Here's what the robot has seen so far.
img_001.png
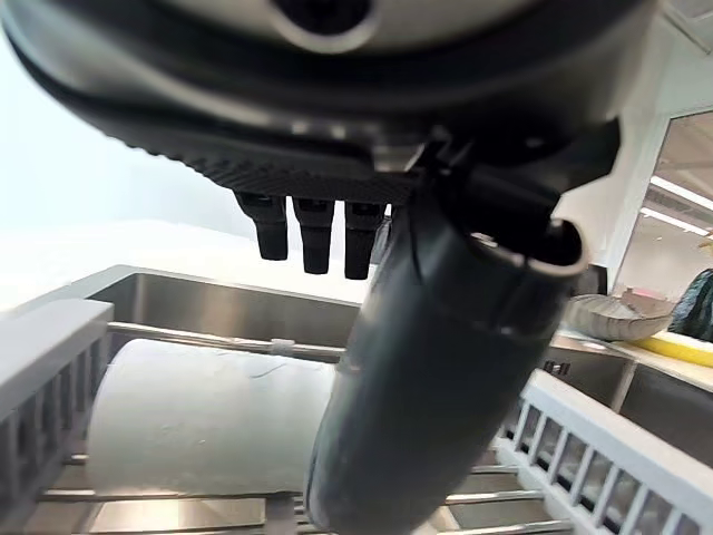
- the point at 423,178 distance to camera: 6.1 cm
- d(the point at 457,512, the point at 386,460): 17.5 cm
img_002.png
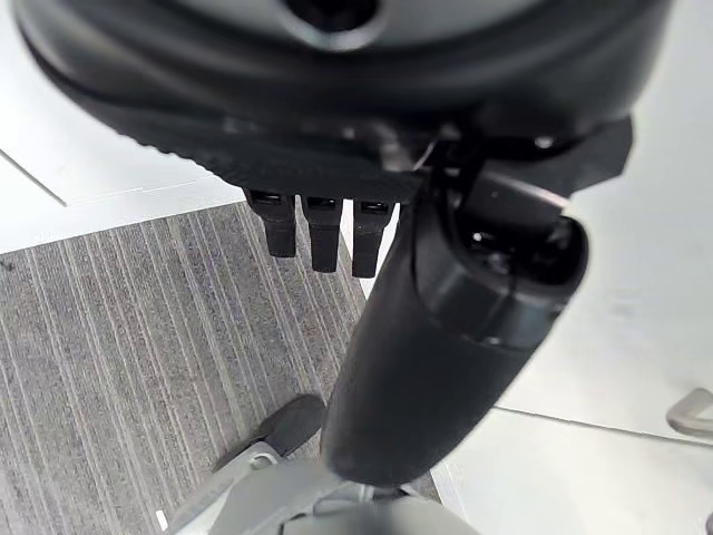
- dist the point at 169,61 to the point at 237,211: 65.5 cm
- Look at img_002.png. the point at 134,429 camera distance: 53.9 cm
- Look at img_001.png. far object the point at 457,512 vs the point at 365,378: The point at 457,512
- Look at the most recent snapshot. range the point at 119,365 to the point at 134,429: 10.5 cm
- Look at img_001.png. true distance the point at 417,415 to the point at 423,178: 4.3 cm
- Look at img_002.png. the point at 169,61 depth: 4.6 cm
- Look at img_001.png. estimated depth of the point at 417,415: 6.3 cm
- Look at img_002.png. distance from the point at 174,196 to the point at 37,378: 34.7 cm
